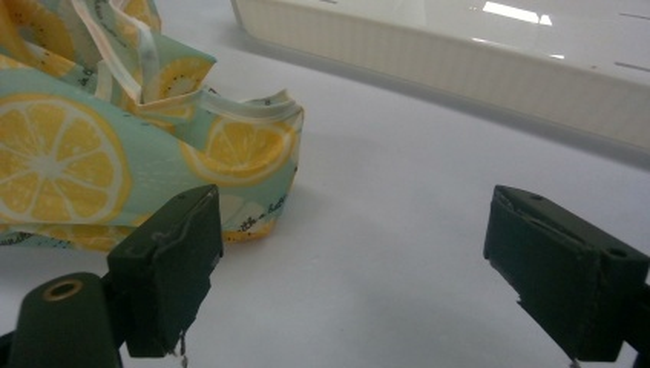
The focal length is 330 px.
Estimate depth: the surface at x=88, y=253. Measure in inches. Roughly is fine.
6 in

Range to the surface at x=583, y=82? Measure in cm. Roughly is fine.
16 cm

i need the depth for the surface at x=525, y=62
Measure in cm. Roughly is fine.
17 cm

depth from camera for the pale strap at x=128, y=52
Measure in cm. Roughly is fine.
15 cm

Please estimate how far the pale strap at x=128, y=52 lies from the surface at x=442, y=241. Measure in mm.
169 mm

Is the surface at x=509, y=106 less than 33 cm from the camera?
yes

